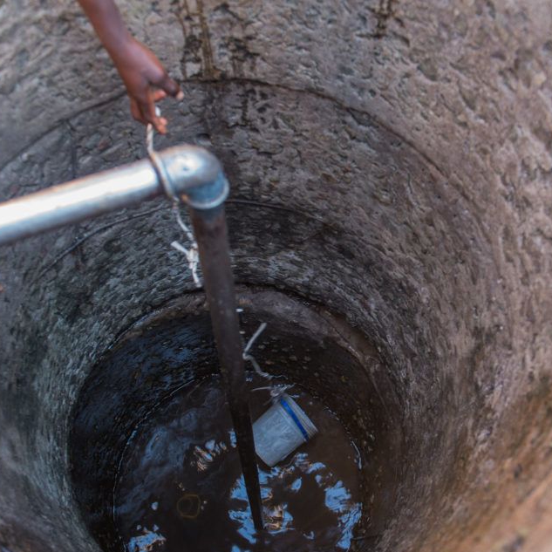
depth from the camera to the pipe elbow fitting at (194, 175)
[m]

Looks like 1.111 metres.

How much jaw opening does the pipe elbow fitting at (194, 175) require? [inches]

Just about 3.0 inches.

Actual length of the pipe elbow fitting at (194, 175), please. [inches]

Looks like 4.3 inches.

